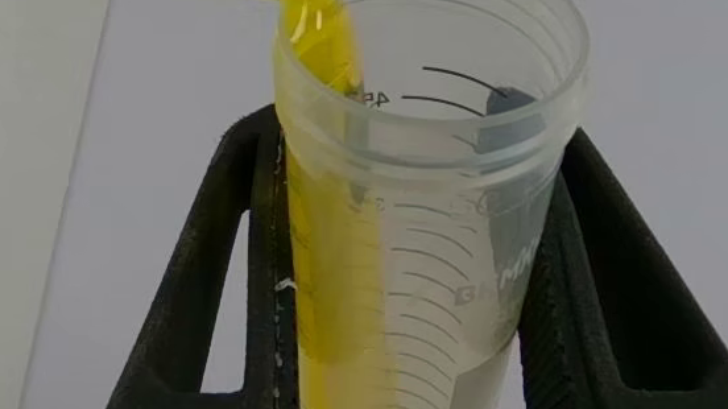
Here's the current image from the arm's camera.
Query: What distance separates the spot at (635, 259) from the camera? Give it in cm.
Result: 9.8
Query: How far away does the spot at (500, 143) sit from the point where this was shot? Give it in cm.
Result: 9.1
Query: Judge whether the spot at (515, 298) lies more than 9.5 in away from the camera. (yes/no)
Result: No.
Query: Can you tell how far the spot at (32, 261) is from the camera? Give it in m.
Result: 0.348
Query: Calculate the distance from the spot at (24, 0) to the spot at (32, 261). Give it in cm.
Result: 10.5
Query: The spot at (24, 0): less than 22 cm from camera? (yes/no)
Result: No.
